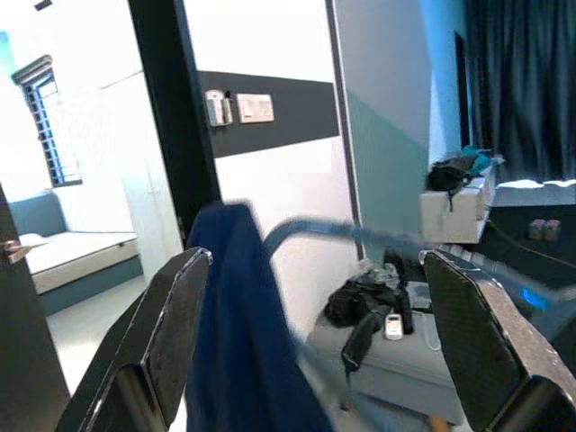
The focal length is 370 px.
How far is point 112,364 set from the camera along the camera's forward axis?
6.6cm

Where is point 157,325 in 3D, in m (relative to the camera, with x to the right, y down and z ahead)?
(-0.027, 0.023, 0.074)

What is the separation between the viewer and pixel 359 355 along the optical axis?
1.101m

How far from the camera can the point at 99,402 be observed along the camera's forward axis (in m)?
0.061

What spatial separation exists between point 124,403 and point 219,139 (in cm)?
92.4

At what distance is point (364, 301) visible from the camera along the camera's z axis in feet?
3.944

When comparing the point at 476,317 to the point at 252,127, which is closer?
the point at 476,317

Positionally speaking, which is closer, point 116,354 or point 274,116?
point 116,354

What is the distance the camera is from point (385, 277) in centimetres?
126.3

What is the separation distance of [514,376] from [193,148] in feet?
3.053

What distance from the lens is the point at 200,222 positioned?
0.554 feet

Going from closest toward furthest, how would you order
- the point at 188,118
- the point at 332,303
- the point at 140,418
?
1. the point at 140,418
2. the point at 188,118
3. the point at 332,303

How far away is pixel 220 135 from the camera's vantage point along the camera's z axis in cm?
95.0

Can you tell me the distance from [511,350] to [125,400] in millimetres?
73

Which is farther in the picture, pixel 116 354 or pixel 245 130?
pixel 245 130

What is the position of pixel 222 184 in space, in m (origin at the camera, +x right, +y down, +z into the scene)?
(-0.176, -0.077, 0.948)

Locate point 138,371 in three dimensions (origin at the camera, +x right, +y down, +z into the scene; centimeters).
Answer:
(-2.8, 2.9, 6.6)

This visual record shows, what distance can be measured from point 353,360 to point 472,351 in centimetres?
110.3

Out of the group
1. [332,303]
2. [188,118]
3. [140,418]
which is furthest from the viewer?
[332,303]

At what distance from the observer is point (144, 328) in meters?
0.074

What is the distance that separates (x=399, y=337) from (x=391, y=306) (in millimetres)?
149

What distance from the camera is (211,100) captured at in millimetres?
926

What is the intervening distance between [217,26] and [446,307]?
3.363 ft
